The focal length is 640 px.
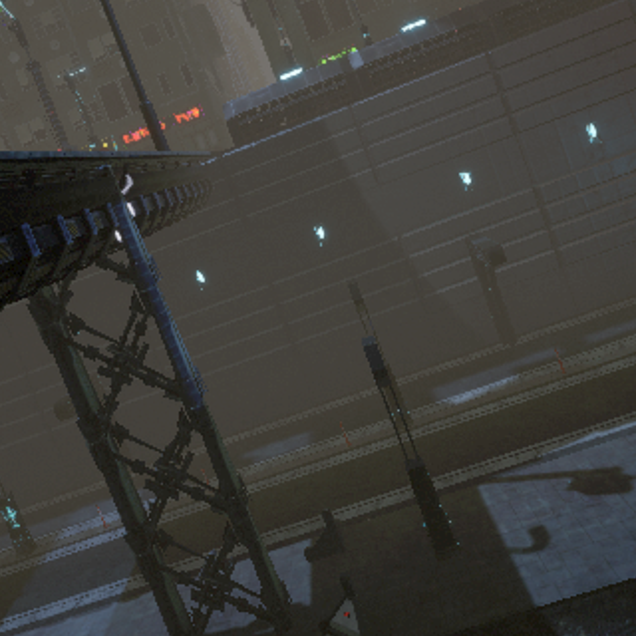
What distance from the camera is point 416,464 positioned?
16797 mm

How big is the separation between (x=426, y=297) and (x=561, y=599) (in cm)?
1491

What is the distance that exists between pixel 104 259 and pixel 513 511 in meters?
12.4

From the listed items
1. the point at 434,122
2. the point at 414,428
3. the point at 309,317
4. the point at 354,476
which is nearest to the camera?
the point at 354,476

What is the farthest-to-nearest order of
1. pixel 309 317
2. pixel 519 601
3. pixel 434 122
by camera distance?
pixel 309 317, pixel 434 122, pixel 519 601

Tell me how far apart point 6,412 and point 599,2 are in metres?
31.8

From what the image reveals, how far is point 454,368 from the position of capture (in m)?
28.0

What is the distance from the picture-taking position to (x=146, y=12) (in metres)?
35.1

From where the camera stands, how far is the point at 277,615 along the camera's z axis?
654 inches

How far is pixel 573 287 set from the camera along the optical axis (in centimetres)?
2829

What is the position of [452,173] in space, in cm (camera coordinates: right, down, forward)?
(567, -630, 2697)

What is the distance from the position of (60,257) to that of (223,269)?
1731 cm

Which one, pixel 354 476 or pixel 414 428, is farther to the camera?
pixel 414 428

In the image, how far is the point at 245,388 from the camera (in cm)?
2941

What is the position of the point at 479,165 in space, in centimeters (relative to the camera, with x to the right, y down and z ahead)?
(683, -661, 2688)

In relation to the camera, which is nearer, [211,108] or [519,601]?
[519,601]

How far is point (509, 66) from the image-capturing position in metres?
25.8

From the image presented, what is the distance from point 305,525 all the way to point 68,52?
30.5 m

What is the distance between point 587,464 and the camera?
61.8 feet

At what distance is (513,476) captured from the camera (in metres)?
19.5

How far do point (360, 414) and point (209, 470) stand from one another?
6.62 m

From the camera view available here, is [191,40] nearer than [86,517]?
No

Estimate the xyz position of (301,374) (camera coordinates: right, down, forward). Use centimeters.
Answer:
(-86, 231, 2925)
